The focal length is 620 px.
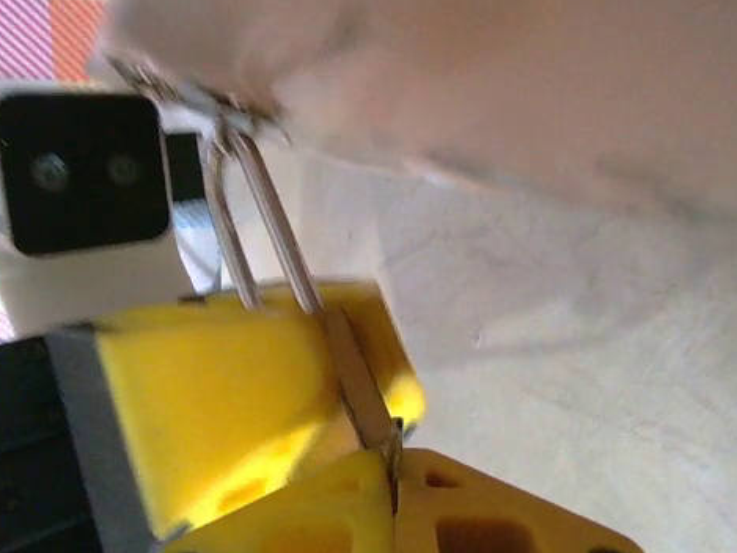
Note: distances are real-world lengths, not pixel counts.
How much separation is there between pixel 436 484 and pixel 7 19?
742 mm

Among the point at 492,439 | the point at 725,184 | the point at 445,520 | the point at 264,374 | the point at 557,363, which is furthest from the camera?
the point at 492,439

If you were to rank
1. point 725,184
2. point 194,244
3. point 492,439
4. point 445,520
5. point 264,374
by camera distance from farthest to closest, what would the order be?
1. point 194,244
2. point 492,439
3. point 725,184
4. point 264,374
5. point 445,520

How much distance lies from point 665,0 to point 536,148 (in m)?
0.06

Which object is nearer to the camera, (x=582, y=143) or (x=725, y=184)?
(x=725, y=184)

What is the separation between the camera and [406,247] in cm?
31.1

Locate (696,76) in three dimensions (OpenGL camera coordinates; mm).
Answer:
(86, 52, -157)

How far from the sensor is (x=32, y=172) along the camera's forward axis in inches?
5.89

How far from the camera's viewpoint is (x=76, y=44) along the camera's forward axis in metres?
0.67

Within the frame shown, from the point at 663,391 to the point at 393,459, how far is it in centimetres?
12.2

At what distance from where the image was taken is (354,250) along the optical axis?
0.37 metres

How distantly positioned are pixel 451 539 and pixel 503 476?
0.19m

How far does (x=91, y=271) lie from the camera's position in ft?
0.56

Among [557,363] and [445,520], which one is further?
[557,363]

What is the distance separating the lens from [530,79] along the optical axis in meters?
0.20

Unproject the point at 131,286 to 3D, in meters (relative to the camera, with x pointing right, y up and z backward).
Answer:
(-0.067, -0.003, -0.177)

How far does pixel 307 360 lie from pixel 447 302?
7.49 inches

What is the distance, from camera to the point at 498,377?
9.87 inches

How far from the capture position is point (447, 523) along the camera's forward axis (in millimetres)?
72

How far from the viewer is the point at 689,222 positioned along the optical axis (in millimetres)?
164

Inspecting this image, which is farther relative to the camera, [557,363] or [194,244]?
[194,244]

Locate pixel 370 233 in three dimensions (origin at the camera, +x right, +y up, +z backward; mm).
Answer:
(1, 25, -349)

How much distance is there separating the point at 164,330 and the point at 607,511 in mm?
166
